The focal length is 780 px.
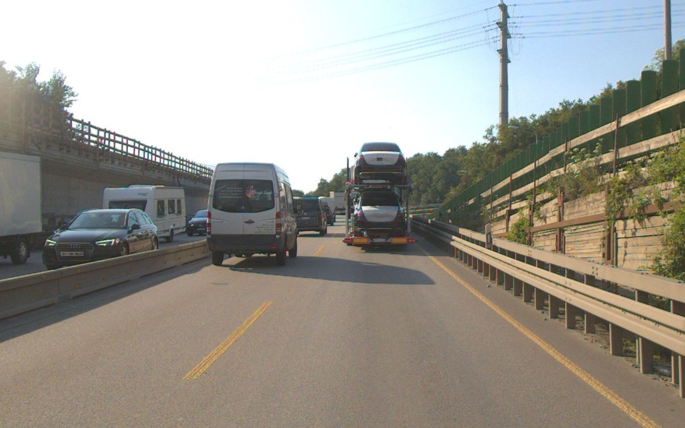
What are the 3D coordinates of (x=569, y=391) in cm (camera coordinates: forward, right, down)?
(682, 201, 150)

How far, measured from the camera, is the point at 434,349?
8.79 m

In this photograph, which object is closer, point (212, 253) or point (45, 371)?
point (45, 371)

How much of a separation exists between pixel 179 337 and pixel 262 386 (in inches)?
115

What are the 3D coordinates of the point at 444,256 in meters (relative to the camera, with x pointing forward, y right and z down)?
(24.84, 3.27, 1.30)

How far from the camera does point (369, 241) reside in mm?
27052

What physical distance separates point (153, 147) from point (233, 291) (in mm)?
44437

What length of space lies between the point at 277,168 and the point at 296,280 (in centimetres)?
438

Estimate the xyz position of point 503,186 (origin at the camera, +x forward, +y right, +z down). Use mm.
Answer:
(23913, 4956, -799)

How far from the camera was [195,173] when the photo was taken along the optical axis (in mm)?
74770

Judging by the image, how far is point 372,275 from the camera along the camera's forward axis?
1842cm

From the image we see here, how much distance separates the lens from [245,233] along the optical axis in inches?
772

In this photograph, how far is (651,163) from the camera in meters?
10.5

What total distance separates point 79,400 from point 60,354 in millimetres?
2234

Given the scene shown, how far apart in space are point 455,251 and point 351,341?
16.5 metres

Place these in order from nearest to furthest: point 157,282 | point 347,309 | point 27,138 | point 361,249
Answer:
point 347,309, point 157,282, point 361,249, point 27,138

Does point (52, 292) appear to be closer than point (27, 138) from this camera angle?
Yes

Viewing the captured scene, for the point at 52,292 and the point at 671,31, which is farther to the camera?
the point at 671,31

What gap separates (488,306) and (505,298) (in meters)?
1.34

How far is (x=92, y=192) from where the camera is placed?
47.6 m

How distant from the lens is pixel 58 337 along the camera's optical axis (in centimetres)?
949

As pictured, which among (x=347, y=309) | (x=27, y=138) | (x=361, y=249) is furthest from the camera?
(x=27, y=138)

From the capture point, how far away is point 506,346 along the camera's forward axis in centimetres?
900
